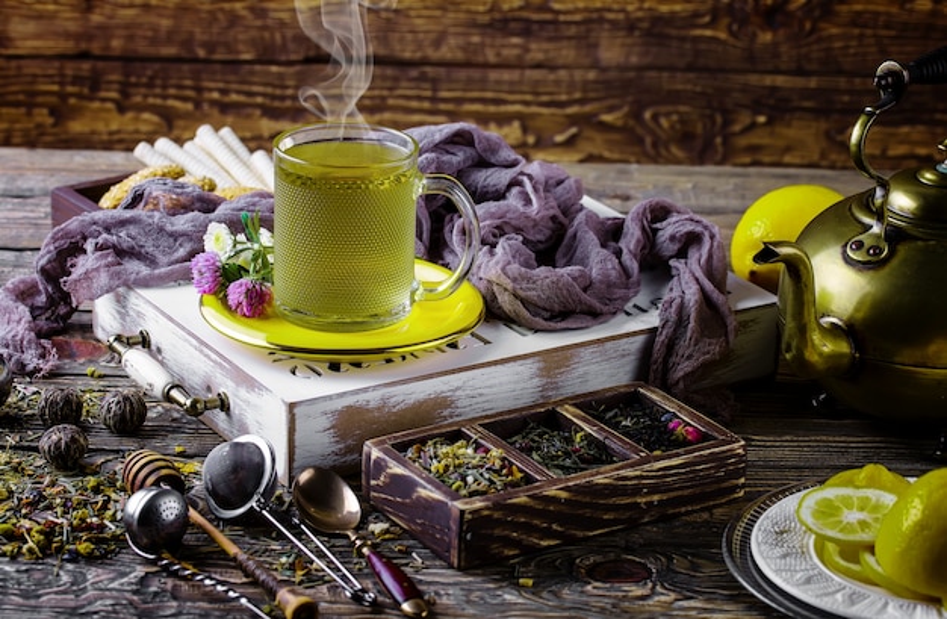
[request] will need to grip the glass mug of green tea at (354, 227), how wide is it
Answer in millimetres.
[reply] Approximately 109 mm
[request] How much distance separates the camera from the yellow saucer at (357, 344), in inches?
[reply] Approximately 44.6 in
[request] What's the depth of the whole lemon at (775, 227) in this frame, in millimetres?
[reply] Approximately 1314 mm
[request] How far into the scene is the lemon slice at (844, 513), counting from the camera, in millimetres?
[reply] Approximately 1009 mm
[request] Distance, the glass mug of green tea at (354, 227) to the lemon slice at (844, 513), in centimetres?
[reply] Approximately 29.9 cm
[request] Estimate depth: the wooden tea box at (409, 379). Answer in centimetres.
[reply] Approximately 112.6 cm
